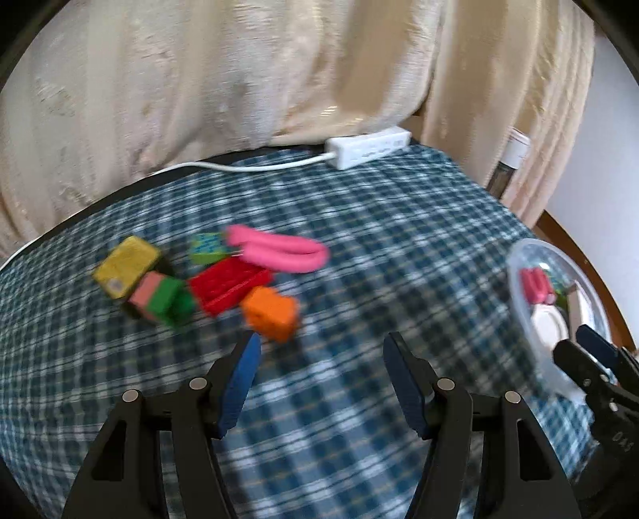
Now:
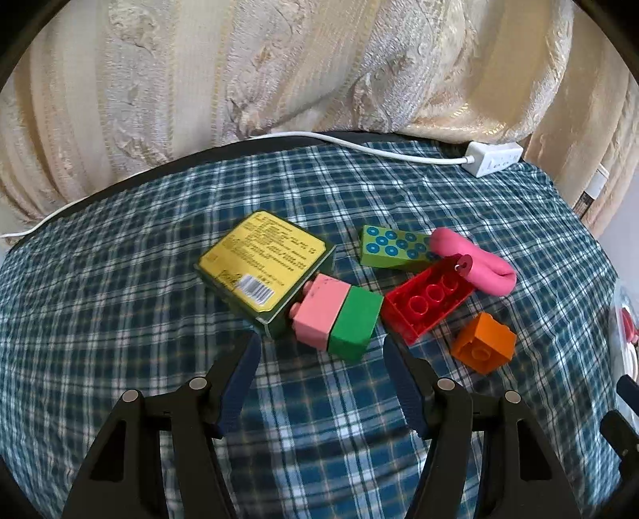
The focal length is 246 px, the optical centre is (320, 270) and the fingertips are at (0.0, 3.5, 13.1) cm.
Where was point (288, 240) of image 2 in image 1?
[139, 253]
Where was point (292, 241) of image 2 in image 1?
[141, 253]
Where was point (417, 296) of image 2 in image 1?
[214, 279]
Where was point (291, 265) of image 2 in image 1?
[136, 269]
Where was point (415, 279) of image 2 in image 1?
[215, 267]
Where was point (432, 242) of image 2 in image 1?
[226, 237]
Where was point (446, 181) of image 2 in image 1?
[300, 181]
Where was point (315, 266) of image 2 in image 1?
[148, 268]
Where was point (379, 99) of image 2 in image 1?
[239, 122]
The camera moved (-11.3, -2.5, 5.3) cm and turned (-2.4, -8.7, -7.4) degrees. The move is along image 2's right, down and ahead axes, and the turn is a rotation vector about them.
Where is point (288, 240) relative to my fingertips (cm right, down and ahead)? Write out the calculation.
Match in image 1: (139, 253)
Lens distortion: too large to triangulate
Depth by eye ≈ 14.8 cm
Right of the camera = (x - centre x) × depth / focal length = (288 - 320) × 14.8 / 246 = -1.9 cm
Down from the camera = (y - centre y) × depth / focal length = (240 - 270) × 14.8 / 246 = -1.8 cm
From the fingertips = (right, down, depth) - fingertips = (-1.9, -1.8, 14.8) - (0.0, 3.5, 13.1) = (-1.9, -5.3, 1.7) cm
Between the fingers? no
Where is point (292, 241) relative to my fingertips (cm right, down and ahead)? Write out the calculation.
Match in image 1: (141, 253)
Lens distortion: too large to triangulate
Depth by eye ≈ 14.8 cm
Right of the camera = (x - centre x) × depth / focal length = (292 - 320) × 14.8 / 246 = -1.7 cm
Down from the camera = (y - centre y) × depth / focal length = (241 - 270) × 14.8 / 246 = -1.7 cm
From the fingertips = (right, down, depth) - fingertips = (-1.7, -1.7, 14.8) - (0.0, 3.5, 13.1) = (-1.7, -5.2, 1.7) cm
Between the fingers? no
